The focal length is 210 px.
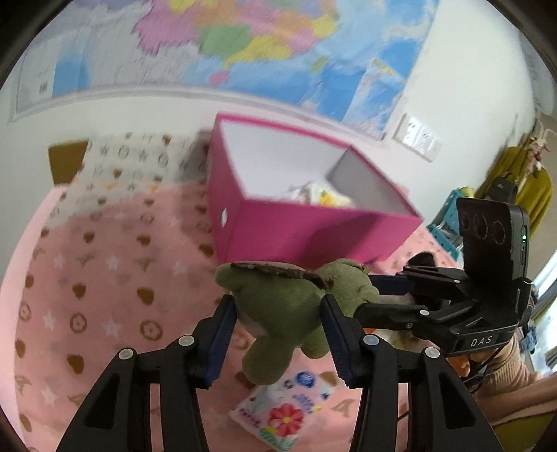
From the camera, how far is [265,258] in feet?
0.736

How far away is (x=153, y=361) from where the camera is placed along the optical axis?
0.063 metres

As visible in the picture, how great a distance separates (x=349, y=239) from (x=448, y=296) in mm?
134

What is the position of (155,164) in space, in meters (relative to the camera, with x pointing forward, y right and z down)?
(0.311, -0.216, -0.140)

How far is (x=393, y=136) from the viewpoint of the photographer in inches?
18.19

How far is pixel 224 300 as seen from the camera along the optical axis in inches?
4.17

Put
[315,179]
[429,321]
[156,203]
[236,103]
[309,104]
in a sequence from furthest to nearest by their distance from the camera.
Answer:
[315,179], [309,104], [236,103], [156,203], [429,321]

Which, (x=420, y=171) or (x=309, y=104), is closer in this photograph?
(x=309, y=104)

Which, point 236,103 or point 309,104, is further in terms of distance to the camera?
point 309,104

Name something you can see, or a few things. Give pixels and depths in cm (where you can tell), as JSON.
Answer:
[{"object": "pink bedspread", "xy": [87, 278]}, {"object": "pink box", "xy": [313, 229], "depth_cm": 21.1}, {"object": "green plush toy", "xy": [285, 306], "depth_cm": 10.6}]

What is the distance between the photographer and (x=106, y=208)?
22.3 cm

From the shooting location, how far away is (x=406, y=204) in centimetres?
31.3

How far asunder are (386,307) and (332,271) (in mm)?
44

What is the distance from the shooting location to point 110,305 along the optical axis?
0.149 m

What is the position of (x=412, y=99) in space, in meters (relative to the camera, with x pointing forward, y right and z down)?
(0.382, 0.346, -0.375)

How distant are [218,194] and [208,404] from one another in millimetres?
212

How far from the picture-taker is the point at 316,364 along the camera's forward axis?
185 millimetres

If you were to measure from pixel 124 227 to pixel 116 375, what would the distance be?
0.226m
